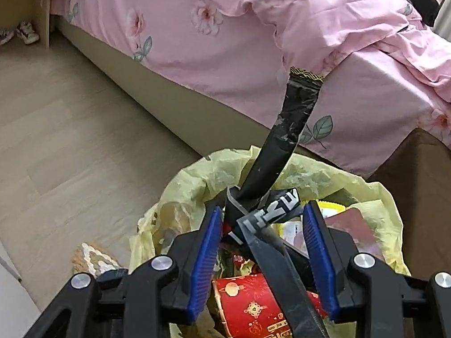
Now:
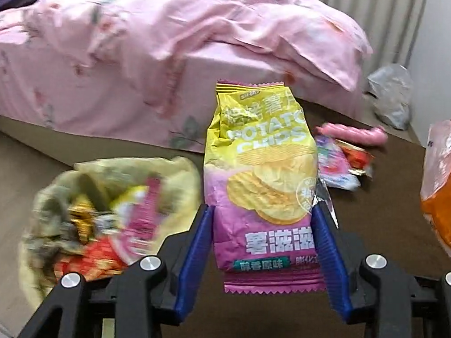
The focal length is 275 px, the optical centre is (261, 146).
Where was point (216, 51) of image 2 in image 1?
[381, 61]
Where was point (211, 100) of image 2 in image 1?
[359, 110]
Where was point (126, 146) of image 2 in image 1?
[230, 115]
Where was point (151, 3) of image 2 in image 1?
out of view
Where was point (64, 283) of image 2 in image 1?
on the gripper
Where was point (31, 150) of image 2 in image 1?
[101, 76]
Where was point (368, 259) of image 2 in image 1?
on the gripper
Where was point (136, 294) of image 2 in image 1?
on the gripper
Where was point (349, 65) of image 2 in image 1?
out of view
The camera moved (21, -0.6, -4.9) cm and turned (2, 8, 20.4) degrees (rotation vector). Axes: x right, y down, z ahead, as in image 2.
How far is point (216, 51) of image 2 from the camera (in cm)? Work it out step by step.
Same point in image 1: (381, 61)
Lens distortion: too large to triangulate
Depth ≈ 60.2 cm
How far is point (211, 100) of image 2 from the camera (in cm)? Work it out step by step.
Same point in image 1: (359, 110)
Lens distortion: too large to triangulate
Depth ≈ 62.8 cm
